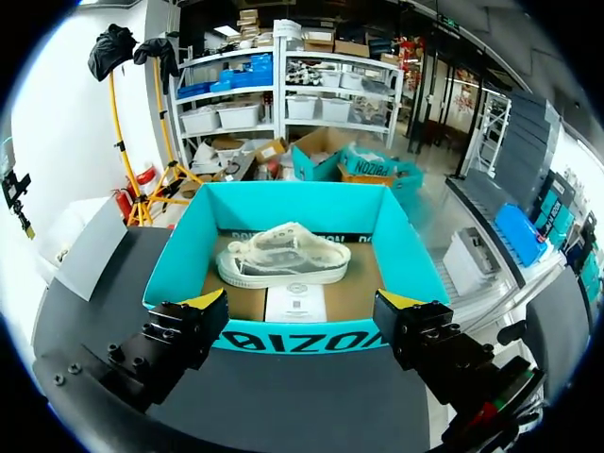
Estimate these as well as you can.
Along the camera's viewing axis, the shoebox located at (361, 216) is 436 mm out.
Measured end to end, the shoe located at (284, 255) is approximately 266 mm.
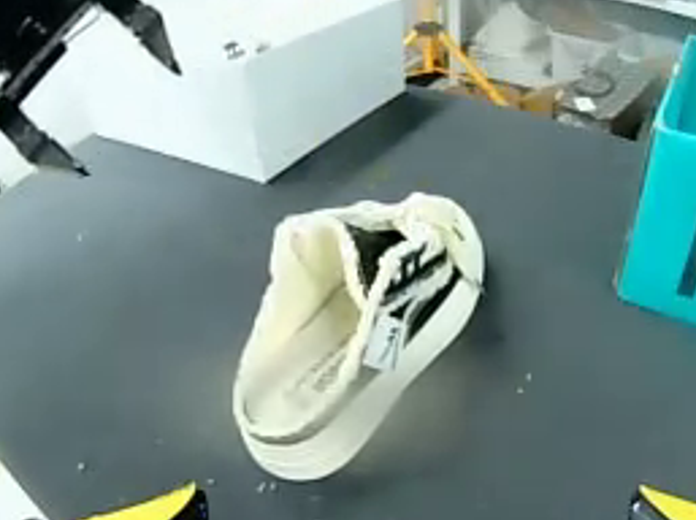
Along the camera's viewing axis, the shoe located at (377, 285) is 326 mm out.
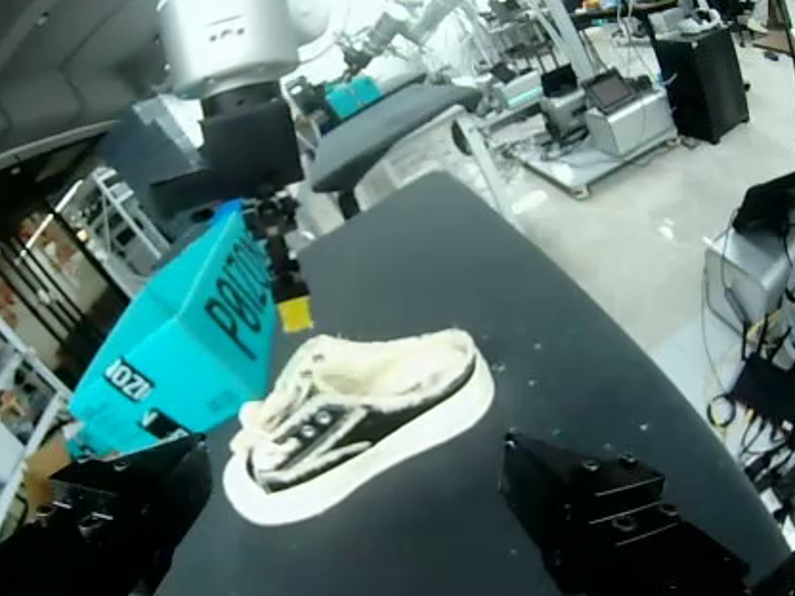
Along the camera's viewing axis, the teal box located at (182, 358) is 459 mm out.
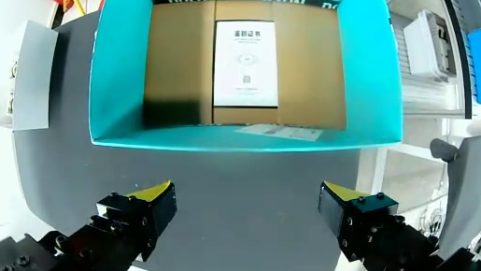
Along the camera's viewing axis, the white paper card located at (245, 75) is 345 mm out.
